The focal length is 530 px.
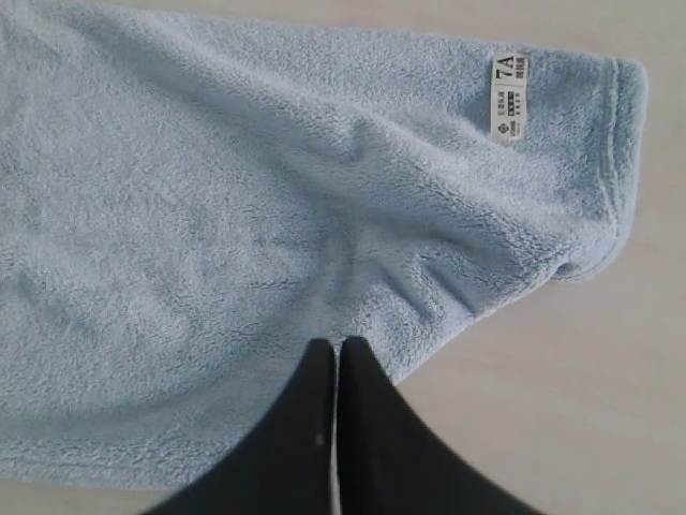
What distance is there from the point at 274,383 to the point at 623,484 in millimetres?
191

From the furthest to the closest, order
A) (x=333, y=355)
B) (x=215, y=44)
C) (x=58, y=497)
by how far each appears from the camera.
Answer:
1. (x=215, y=44)
2. (x=58, y=497)
3. (x=333, y=355)

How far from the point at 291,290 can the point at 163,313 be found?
7.3cm

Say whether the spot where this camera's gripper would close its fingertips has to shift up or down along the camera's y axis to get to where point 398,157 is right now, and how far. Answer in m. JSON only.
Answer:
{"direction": "up", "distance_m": 0.076}

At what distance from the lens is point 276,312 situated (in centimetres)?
29.8

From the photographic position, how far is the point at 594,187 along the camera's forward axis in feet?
1.05

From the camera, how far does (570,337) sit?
29.7 cm

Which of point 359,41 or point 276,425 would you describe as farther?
point 359,41

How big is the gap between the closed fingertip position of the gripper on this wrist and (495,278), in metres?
0.16

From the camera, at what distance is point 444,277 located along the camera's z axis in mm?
277

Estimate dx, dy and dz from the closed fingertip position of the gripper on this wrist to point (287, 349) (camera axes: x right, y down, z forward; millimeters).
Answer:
(-29, 30, 172)

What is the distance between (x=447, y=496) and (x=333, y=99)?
293 millimetres

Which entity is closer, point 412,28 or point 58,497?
point 58,497

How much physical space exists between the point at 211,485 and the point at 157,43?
0.32m

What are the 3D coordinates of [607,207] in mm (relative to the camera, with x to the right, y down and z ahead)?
(155, -17, 311)

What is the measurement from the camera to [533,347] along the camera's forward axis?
0.971 feet

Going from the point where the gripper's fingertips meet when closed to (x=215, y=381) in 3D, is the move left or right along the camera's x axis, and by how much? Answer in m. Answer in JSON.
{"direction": "left", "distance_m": 0.068}

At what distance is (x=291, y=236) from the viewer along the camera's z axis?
31.0 centimetres

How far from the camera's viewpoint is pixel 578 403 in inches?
11.37

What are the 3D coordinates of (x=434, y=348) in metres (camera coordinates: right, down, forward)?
(0.050, 0.059, 0.281)

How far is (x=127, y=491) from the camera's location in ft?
0.91

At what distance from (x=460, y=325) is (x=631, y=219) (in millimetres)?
126

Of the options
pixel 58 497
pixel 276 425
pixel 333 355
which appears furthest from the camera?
pixel 58 497

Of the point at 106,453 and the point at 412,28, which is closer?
the point at 106,453

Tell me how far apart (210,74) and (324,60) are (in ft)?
0.24

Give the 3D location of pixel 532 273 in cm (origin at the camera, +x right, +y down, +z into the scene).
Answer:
(9.1, 1.7, 25.3)

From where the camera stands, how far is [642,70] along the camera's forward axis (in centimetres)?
33.0
